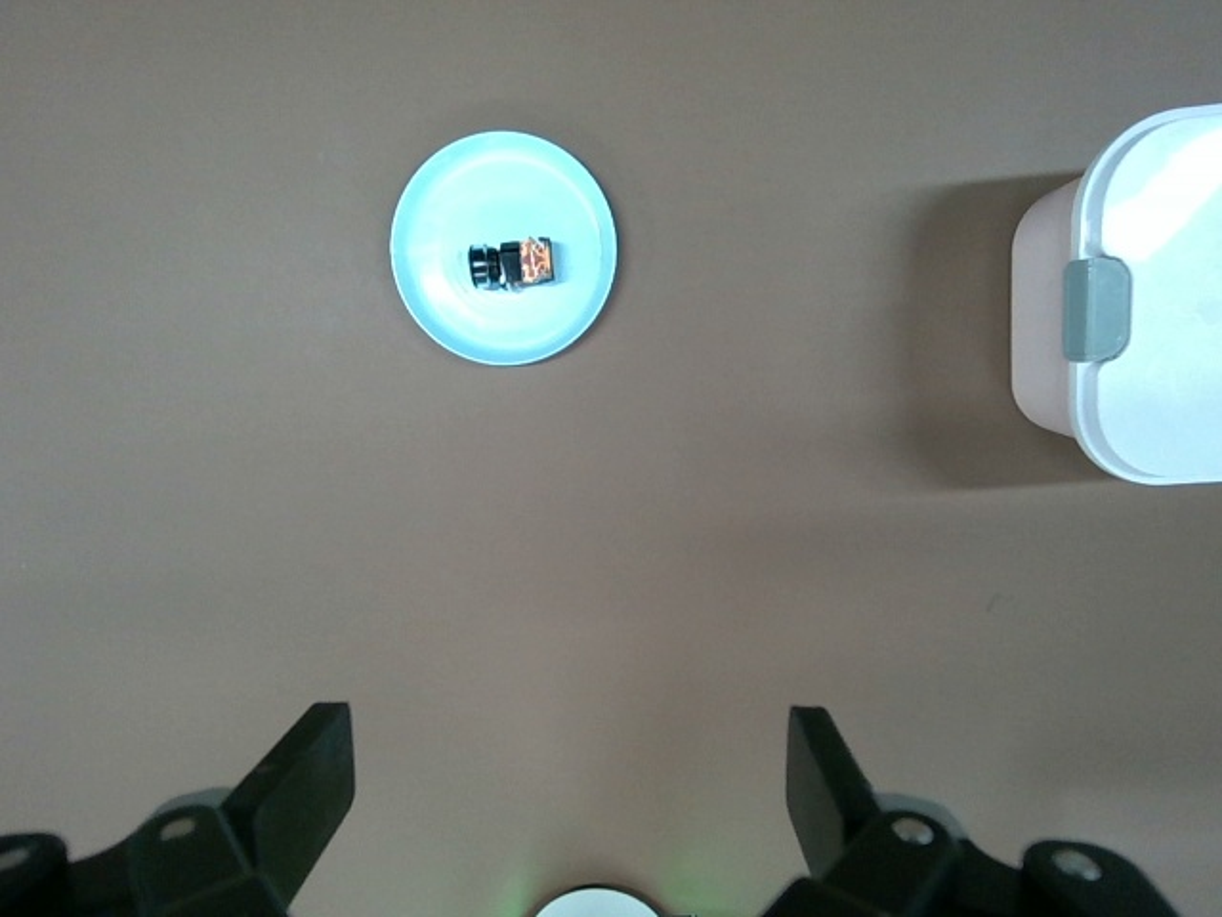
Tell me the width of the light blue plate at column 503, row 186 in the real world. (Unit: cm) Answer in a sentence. The span of the light blue plate at column 503, row 186 from edge to edge is 18.5 centimetres.
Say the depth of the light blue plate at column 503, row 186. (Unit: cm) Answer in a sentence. From the viewpoint of this photo, the light blue plate at column 503, row 186 is 60.5 centimetres away.
